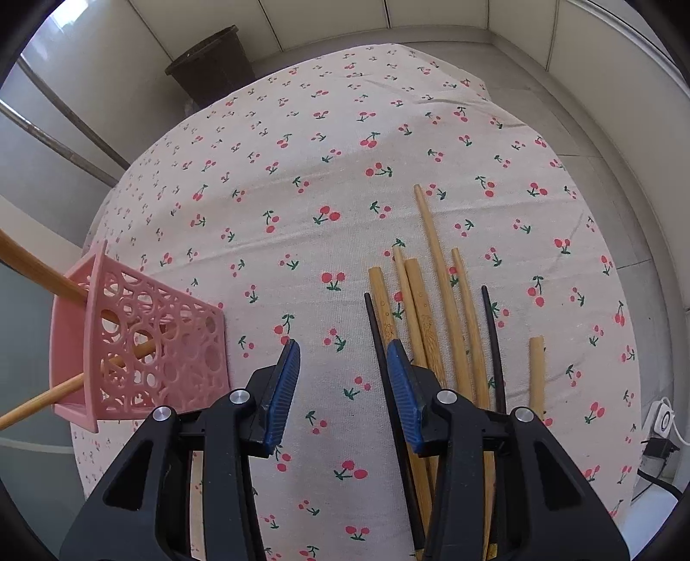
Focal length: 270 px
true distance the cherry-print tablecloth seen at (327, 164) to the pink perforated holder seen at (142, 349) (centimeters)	16
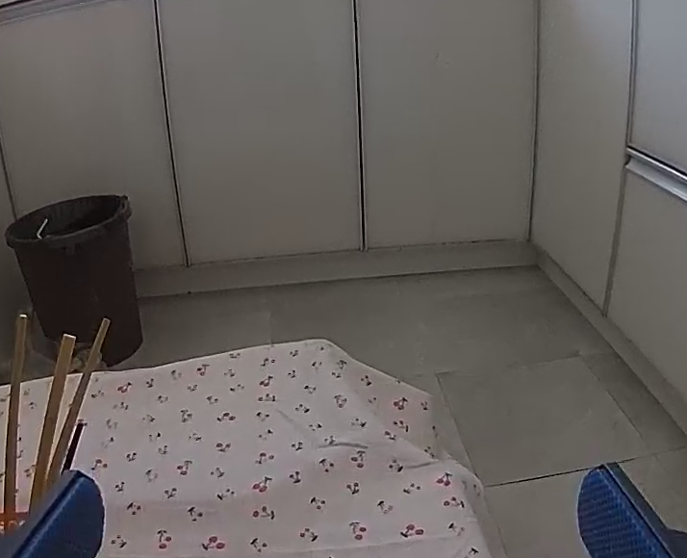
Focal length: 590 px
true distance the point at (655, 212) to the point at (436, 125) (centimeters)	55
